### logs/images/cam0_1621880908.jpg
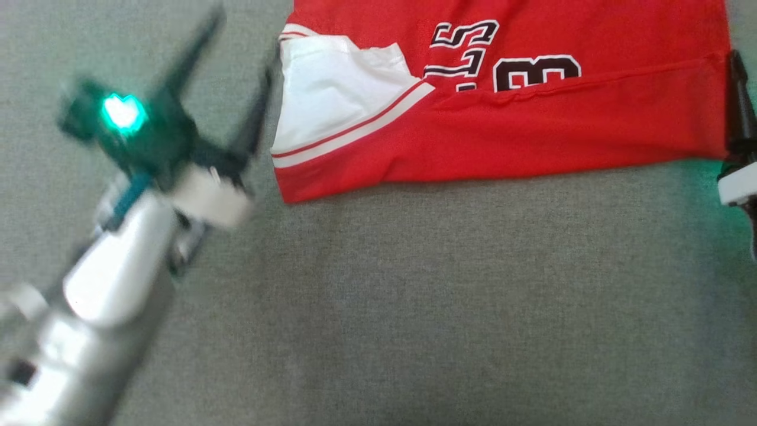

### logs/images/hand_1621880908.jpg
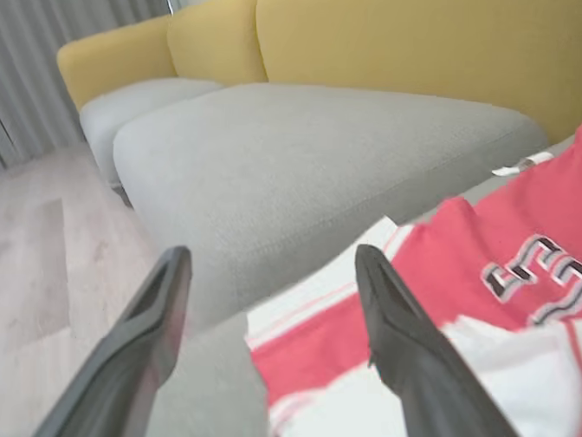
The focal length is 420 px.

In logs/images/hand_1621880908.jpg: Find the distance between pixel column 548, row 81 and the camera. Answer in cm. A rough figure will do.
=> 65 centimetres
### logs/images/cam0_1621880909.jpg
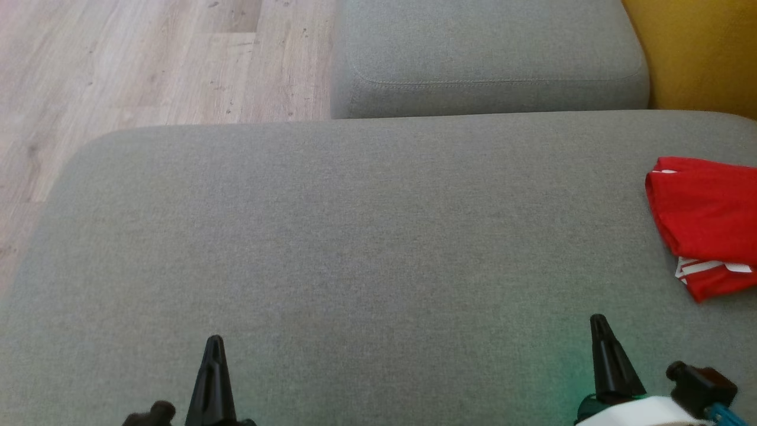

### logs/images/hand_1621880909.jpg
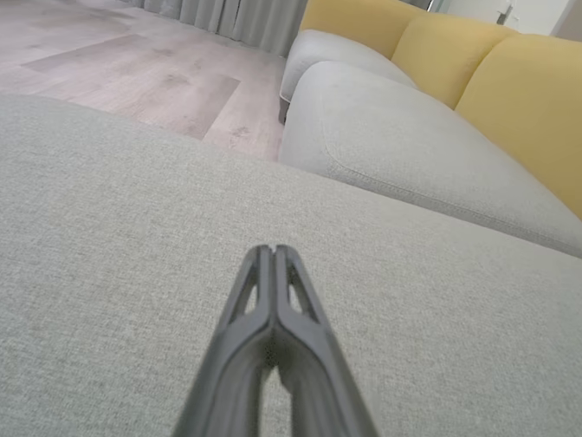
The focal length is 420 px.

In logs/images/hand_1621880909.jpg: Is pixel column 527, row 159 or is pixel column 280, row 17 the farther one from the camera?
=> pixel column 280, row 17
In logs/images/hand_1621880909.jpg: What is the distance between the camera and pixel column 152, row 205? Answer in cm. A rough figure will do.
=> 30 centimetres
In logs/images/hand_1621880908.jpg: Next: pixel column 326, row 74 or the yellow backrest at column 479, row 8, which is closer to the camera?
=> the yellow backrest at column 479, row 8
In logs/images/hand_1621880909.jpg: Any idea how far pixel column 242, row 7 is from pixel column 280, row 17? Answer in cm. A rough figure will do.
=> 31 centimetres
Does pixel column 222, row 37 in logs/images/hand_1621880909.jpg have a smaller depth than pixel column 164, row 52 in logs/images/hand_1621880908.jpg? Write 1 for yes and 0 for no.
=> 0
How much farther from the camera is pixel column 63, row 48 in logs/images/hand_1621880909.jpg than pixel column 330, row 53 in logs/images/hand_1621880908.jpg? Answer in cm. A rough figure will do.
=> 67 centimetres
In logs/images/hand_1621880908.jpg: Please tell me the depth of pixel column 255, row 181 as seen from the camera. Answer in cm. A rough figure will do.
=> 57 centimetres
